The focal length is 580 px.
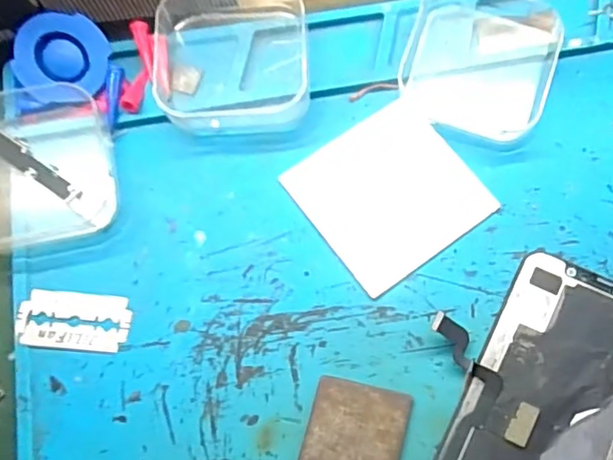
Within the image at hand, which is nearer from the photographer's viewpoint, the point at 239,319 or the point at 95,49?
the point at 239,319

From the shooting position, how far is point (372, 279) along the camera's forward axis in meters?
0.236

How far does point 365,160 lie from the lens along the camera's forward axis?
257 mm

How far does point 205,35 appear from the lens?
11.30 inches

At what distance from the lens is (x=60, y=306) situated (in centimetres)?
25.3

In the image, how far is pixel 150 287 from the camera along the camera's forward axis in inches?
9.90

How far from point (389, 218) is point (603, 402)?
0.114 metres

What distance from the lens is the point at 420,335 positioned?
226 millimetres

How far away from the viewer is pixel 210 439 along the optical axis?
0.224 meters

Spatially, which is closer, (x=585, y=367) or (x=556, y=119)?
(x=585, y=367)

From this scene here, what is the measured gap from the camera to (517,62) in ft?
0.855

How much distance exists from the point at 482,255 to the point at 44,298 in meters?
0.178

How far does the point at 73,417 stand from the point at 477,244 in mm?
172

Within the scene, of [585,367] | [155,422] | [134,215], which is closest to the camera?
[585,367]

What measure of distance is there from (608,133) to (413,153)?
87mm

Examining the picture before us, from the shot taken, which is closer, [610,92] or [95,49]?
[610,92]

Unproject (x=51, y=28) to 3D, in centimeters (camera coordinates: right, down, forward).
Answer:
(-10.0, -8.0, 27.4)

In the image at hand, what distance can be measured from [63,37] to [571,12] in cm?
22.1

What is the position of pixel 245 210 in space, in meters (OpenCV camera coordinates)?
(-0.023, -0.007, 0.258)

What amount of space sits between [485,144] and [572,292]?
0.249 feet

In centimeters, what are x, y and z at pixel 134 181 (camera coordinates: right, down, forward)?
(-6.9, -1.8, 26.8)

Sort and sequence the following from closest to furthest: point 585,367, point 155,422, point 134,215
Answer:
point 585,367
point 155,422
point 134,215

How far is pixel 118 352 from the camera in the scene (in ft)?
0.795
